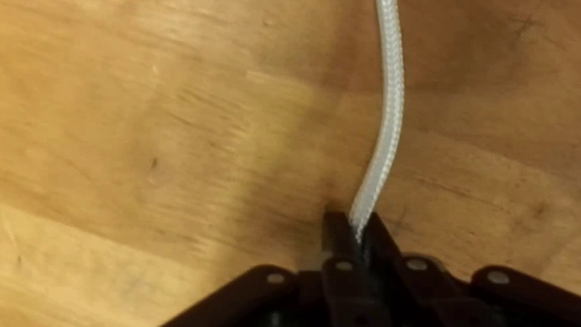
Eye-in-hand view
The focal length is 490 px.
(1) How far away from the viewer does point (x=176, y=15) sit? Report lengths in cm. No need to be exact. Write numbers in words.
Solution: Seventeen centimetres.
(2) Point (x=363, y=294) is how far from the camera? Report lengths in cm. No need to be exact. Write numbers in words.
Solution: Eleven centimetres.
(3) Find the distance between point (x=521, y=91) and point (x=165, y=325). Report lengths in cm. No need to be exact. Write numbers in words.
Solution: Fifteen centimetres.
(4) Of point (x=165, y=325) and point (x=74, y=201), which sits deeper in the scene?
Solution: Point (x=74, y=201).
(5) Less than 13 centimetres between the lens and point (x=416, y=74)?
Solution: No.
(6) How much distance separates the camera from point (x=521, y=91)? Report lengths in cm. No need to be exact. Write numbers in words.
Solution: Eighteen centimetres.
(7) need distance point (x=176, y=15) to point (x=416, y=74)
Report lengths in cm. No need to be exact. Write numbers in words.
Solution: Nine centimetres.
